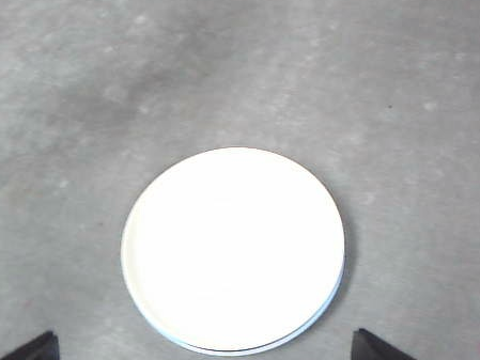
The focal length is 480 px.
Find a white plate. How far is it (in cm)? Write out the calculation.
Pixel: (233, 243)
Edges: (121, 251), (343, 251)
Apparent size = 343 - 121 = 222 px
True size ~ 20.9 cm
Depth = focal length * true size / apparent size = 480 * 20.9 / 222 = 45.2 cm
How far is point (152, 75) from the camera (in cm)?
62.5
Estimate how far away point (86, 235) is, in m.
0.507
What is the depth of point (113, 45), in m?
0.672
